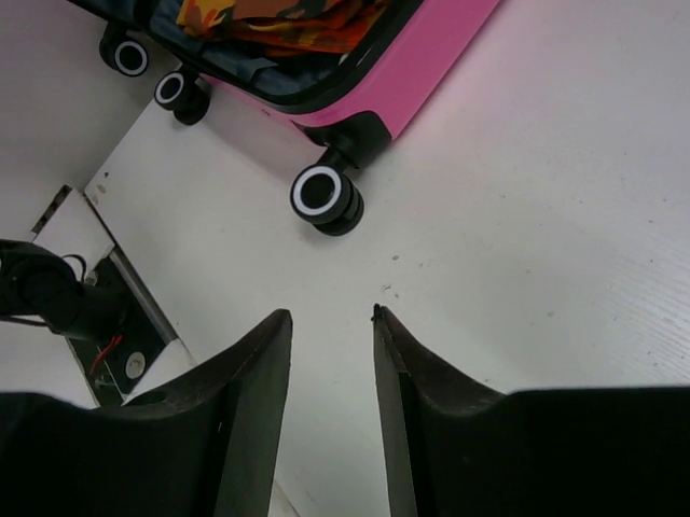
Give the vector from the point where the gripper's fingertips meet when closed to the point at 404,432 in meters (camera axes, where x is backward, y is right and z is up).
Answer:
(0.082, 0.014, -0.008)

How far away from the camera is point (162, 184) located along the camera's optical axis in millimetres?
573

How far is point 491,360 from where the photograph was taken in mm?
299

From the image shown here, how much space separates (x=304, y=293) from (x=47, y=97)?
0.542m

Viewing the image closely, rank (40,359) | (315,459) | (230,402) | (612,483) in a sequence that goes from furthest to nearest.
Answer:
1. (40,359)
2. (315,459)
3. (230,402)
4. (612,483)

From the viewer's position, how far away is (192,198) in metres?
0.529

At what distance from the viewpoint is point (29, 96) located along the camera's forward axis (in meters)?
0.613

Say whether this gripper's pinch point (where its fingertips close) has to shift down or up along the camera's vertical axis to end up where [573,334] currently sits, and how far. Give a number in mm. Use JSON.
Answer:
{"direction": "down", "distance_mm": 29}

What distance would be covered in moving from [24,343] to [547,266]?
682 mm

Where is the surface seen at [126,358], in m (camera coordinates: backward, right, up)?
(-0.481, -0.250, -0.110)

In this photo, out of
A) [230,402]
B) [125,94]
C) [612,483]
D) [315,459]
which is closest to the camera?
[612,483]

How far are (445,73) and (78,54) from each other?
55.6cm

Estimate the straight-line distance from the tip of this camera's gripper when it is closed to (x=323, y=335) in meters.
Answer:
0.228

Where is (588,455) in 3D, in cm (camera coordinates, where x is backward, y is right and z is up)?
(-3.0, 1.7, -1.4)

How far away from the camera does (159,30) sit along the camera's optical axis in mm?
500

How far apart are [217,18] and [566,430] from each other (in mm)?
485

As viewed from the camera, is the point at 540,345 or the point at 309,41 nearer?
the point at 540,345

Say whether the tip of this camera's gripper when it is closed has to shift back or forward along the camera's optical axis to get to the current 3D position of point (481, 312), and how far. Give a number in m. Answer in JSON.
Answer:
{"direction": "forward", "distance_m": 0.164}

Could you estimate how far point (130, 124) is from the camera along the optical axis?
0.714m

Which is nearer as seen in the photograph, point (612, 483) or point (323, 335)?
point (612, 483)

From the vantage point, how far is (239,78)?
14.72 inches

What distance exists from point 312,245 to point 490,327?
18.4cm

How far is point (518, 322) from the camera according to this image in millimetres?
299

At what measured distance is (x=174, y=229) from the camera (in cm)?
52.6

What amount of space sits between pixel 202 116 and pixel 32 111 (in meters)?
0.270

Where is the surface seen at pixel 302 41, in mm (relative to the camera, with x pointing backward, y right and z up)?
(-429, -45, 223)
